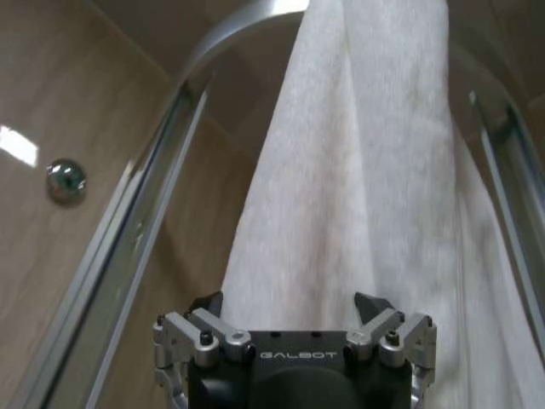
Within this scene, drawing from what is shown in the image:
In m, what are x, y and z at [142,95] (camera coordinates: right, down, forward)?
(-0.440, -0.285, 0.939)

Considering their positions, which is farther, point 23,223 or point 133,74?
point 133,74

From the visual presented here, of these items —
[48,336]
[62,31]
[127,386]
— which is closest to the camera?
[48,336]

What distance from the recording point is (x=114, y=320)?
36.4cm

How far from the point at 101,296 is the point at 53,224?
0.465 metres

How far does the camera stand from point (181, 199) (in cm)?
95.5

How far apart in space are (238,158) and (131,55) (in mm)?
463

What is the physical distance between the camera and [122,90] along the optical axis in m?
0.901

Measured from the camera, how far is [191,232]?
94.4 centimetres

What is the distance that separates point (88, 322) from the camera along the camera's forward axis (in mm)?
366

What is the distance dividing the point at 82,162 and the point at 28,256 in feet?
0.723

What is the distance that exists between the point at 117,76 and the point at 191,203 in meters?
0.386

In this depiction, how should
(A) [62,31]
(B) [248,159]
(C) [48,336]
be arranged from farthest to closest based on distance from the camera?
(B) [248,159], (A) [62,31], (C) [48,336]

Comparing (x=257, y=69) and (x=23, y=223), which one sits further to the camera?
(x=257, y=69)

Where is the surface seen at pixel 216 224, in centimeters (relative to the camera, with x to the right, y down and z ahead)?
(-20.4, 4.8, 101.5)

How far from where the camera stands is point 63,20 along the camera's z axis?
83.9 centimetres

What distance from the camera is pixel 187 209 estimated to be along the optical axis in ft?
3.149

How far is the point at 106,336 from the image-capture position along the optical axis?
35.3cm

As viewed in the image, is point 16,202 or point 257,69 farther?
point 257,69

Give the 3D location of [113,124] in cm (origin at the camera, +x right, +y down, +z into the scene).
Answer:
(-49.1, -19.0, 85.7)

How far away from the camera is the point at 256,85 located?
98.3 centimetres

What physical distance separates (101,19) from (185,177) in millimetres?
469

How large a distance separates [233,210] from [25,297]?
24.58 inches
